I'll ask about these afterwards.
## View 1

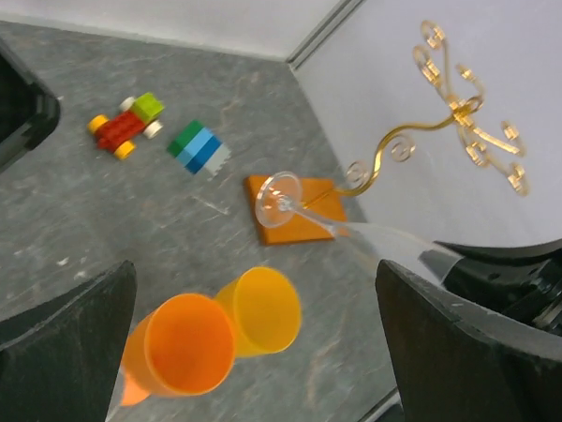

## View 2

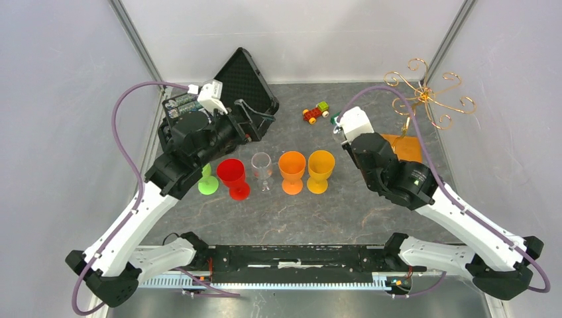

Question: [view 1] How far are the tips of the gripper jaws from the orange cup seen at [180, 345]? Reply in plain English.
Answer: I'd put it at 29 centimeters.

